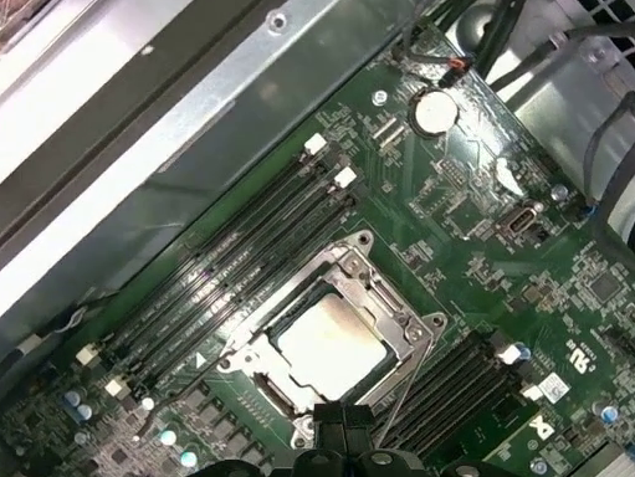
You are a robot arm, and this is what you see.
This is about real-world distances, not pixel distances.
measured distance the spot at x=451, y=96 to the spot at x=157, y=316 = 18.4 centimetres.
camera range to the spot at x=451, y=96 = 24.4 centimetres.
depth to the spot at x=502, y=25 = 24.9 centimetres.
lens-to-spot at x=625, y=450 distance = 25.3 centimetres.
